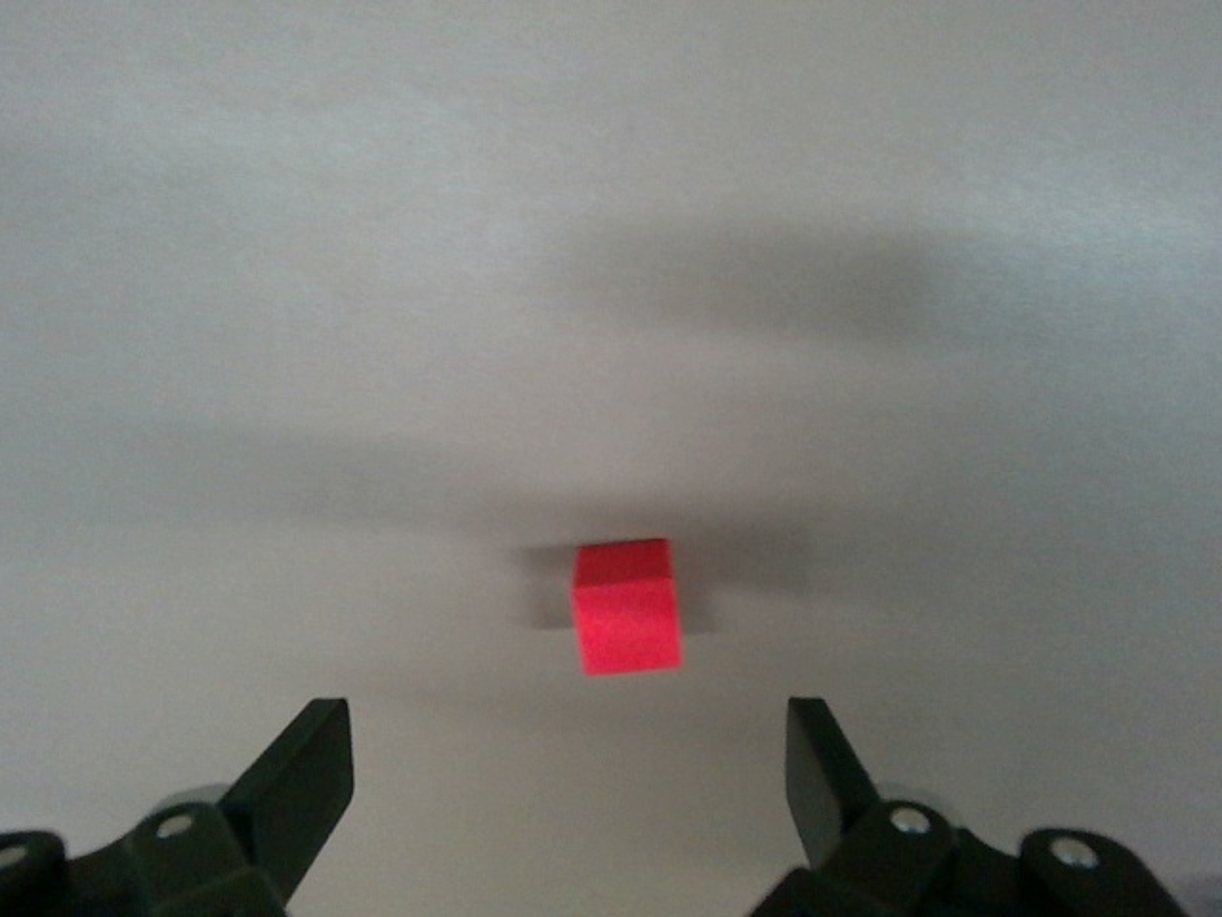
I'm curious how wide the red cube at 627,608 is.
0.03 m
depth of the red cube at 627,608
0.24 m
